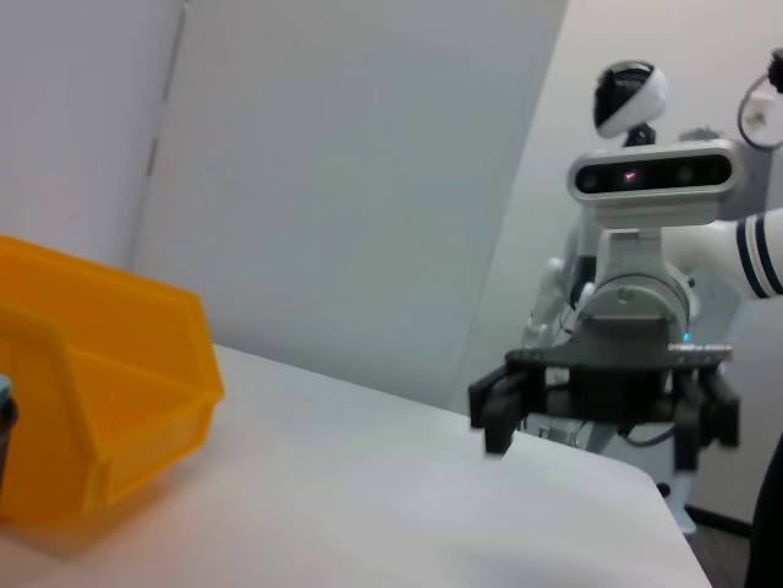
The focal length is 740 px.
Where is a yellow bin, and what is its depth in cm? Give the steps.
Pixel: (99, 392)
Edge pixels: (111, 268), (111, 526)
Apparent span = 526 − 268 = 258 px
Actual span ≈ 16.9 cm
Distance = focal length × actual span ÷ apparent span = 740 × 16.9 ÷ 258 = 48.5 cm
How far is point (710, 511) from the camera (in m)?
2.874
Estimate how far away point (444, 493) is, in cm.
58.7
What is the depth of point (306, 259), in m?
0.851
